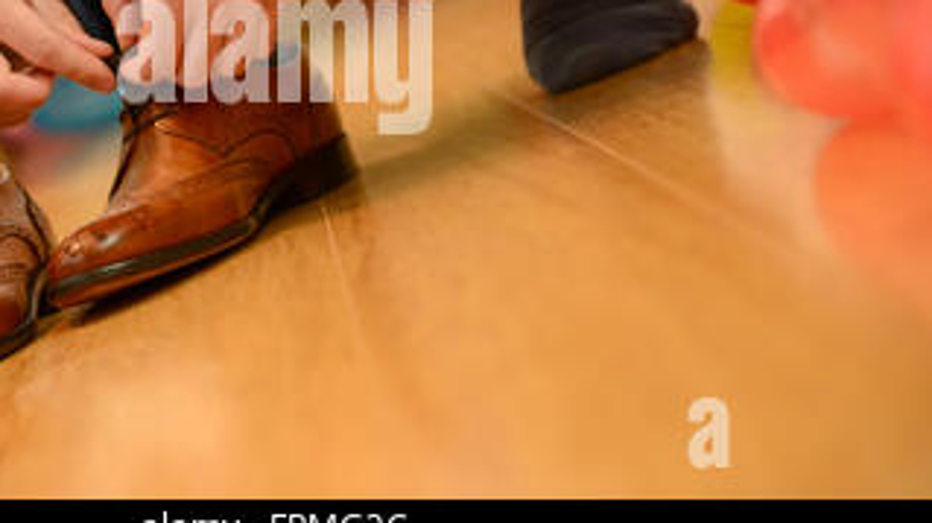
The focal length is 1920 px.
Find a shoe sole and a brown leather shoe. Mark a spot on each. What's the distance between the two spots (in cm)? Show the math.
Shoe sole: pixel (220, 241), depth ~ 130.6 cm
Brown leather shoe: pixel (200, 188), depth ~ 129.6 cm
Offset in the image plane ~ 3.9 cm
Depth offset = 130.6 - 129.6 = 1.0 cm
Distance = sqrt(offset in the image plane**2 + depth offset**2) = sqrt(3.9**2 + 1.0**2) = 4.0 cm
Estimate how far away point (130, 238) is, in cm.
125.9
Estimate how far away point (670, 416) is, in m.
0.881
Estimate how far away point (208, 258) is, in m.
1.325
